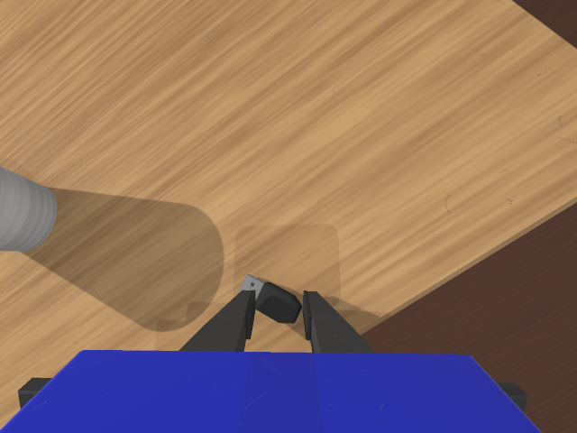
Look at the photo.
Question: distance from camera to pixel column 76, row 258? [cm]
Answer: Around 22.7 centimeters.

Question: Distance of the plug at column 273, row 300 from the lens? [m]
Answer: Roughly 0.167 meters.

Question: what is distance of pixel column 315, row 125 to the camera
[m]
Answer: Roughly 0.194 meters.

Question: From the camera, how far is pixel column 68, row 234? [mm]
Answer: Somewhere near 234 millimeters.

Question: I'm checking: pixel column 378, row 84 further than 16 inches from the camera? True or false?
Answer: false

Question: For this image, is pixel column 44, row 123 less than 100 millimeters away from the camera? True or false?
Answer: false

